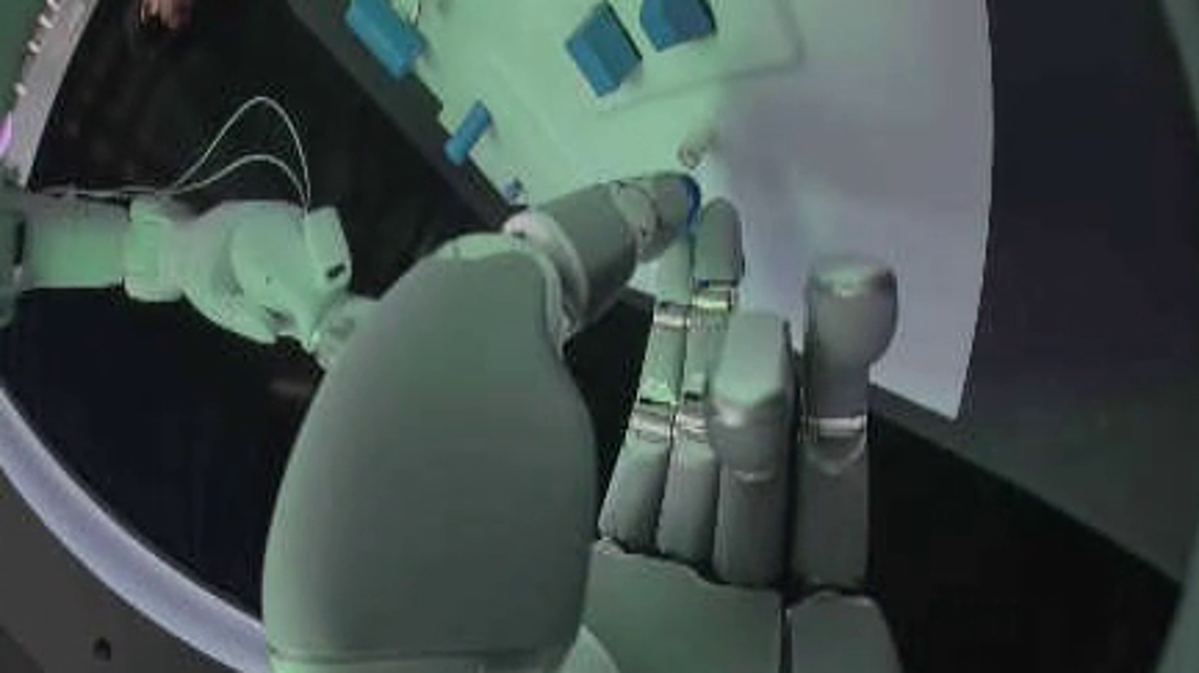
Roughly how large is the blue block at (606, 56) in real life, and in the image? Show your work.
True span ≈ 2.2 cm
Endpoints: (584, 21), (623, 82)
Span in pixels = √((623 − 584)² + (82 − 21)²) = 72 px
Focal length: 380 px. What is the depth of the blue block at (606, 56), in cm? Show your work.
Depth = focal length × true span / span in pixels = 380 × 2.2 / 72 = 11.6 cm
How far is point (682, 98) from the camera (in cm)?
13.1
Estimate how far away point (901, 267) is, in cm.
11.1
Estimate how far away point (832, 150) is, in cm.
10.1
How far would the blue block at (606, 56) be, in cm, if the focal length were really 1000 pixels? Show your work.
Depth = focal length × true span / span in pixels = 1000 × 2.2 / 72 = 30.6 cm
